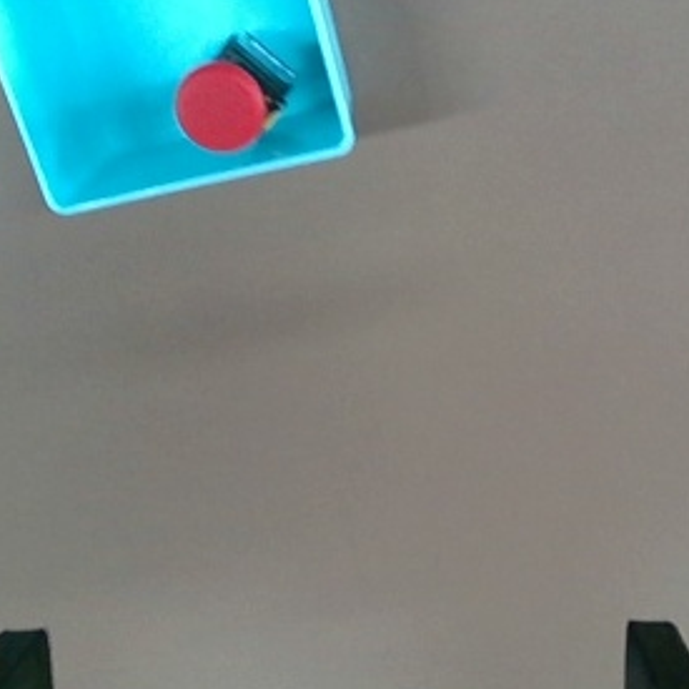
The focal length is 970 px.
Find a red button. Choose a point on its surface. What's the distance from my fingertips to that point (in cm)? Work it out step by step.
Where the fingertips would meet: at (345, 648), depth: about 16.4 cm
Red button: at (224, 108), depth: about 41.3 cm
Ahead = object depth - fingertip depth = 41.3 - 16.4 = 24.9 cm
Right of the fingertips: about -6.7 cm
Down from the fingertips: about -13.6 cm
Distance = sqrt(ahead^2 + right^2 + down^2) = sqrt(24.9^2 + (-6.7)^2 + (-13.6)^2) = 29.2 cm
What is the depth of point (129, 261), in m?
0.528
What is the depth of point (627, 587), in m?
0.595
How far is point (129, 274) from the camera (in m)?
0.531
